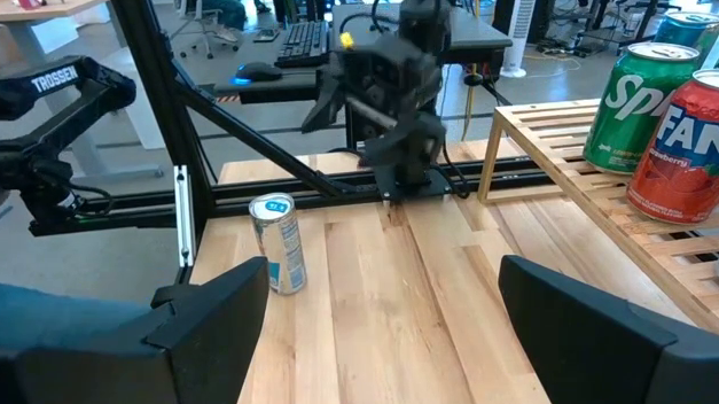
Question: Can you measure the surface at <649, 157> to the surface at <540, 325>?
Answer: 33.2 cm.

Question: Can you measure the surface at <604, 44> to the surface at <404, 126>?
Answer: 438.4 cm.

Question: Can you measure the surface at <65, 191> to the surface at <548, 204>?
Answer: 80.2 cm.

Question: How far does the surface at <65, 191> lie from the point of view of this shot?
Answer: 59.1 cm.

Question: At what distance from the camera does the surface at <462, 208> appear?
Answer: 62.9 cm.

